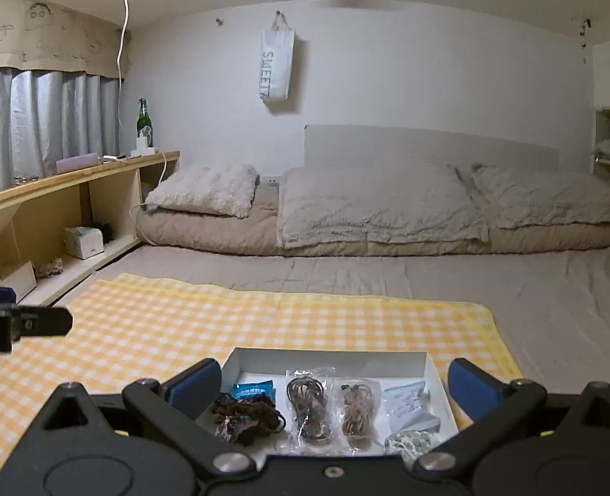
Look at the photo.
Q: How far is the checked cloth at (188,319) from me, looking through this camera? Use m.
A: 0.750 meters
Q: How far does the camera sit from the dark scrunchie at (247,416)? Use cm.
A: 39.7 centimeters
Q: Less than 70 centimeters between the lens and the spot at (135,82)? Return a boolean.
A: false
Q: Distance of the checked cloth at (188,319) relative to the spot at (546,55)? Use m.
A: 1.772 meters
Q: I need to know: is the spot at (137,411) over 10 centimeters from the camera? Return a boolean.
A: false
